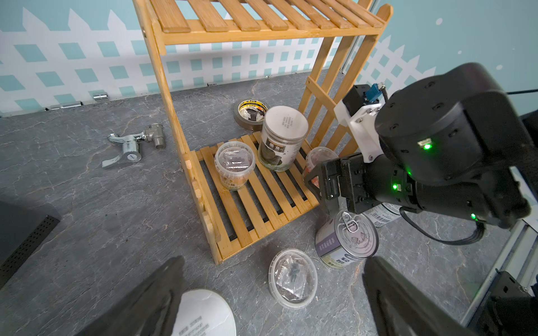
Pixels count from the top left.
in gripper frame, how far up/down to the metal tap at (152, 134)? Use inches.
1.5 down
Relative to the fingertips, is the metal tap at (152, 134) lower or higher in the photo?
higher
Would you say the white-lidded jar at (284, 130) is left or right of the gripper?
right
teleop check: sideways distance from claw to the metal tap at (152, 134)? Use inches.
9.7 left
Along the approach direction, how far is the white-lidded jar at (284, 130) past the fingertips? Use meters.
0.260
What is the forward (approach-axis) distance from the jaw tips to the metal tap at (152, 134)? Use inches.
12.2
